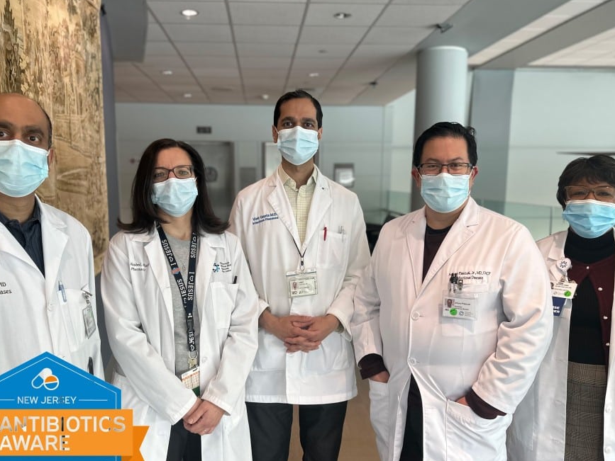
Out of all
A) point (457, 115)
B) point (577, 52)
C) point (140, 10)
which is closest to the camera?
point (140, 10)

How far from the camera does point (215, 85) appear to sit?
8.38m

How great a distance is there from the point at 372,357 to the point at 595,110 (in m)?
8.68

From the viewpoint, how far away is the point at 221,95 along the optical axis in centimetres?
944

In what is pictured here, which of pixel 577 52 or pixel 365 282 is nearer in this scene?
pixel 365 282

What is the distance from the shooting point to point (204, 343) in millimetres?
1677

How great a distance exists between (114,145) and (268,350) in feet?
15.8

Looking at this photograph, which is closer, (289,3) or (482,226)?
(482,226)

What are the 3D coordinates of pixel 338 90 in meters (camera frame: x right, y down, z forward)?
(0.57, -2.58, 8.95)

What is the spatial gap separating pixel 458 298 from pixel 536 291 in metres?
0.24

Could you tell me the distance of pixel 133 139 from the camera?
10.4m

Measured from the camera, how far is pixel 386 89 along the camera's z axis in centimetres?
884

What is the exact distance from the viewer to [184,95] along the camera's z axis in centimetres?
936

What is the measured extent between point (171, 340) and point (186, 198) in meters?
0.51

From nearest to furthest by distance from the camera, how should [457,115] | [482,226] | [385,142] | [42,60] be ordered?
[482,226]
[42,60]
[457,115]
[385,142]

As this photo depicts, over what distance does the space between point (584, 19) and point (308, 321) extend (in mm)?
5347

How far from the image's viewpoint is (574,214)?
1.73m

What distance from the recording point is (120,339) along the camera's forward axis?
62.1 inches

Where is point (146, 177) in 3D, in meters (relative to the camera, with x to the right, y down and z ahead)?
(-0.58, -0.19, 1.71)

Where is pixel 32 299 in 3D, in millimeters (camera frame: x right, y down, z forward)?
(-750, 189, 1256)

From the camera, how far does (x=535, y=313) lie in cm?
155

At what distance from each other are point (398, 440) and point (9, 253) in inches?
56.2

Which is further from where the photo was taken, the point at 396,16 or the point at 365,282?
the point at 396,16
